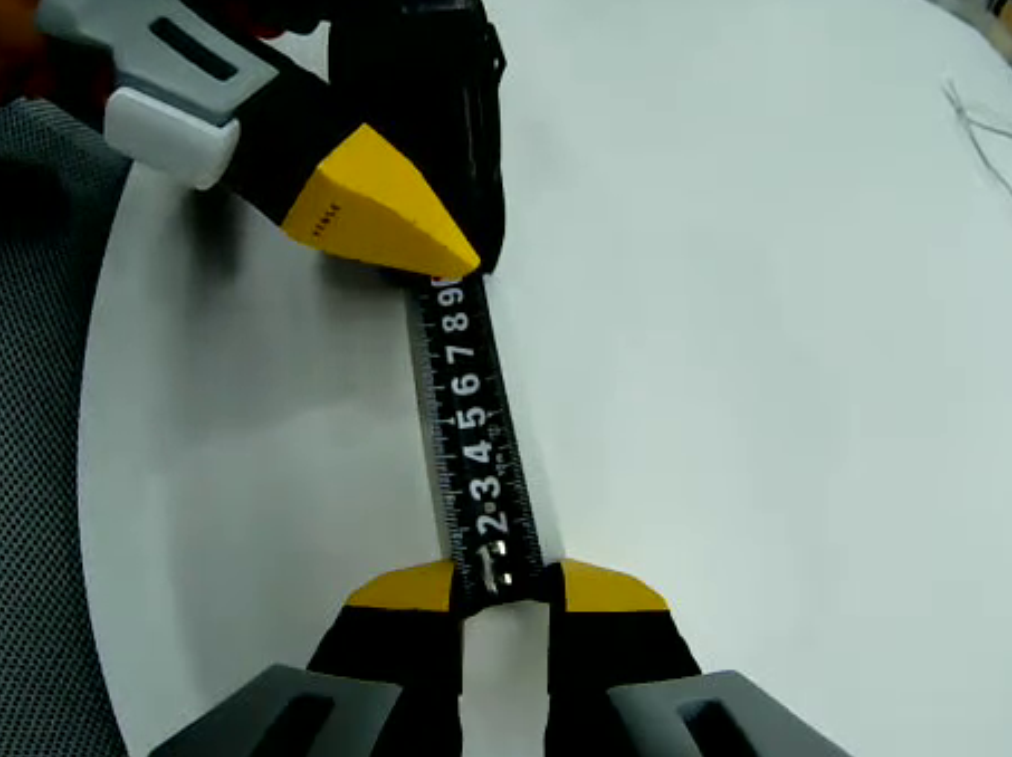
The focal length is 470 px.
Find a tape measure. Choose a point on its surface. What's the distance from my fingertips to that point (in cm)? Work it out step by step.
Where the fingertips would meet: pixel (520, 546), depth ~ 12.5 cm
Tape measure: pixel (474, 463), depth ~ 11.7 cm
Ahead = object depth - fingertip depth = 11.7 - 12.5 = -0.8 cm
Right of the fingertips ~ -1.2 cm
Down from the fingertips ~ -2.8 cm
Distance = sqrt(ahead**2 + right**2 + down**2) = sqrt((-0.8)**2 + (-1.2)**2 + (-2.8)**2) = 3.1 cm
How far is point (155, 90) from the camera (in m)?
0.071
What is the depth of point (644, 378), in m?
0.147
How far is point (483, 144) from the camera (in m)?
0.122
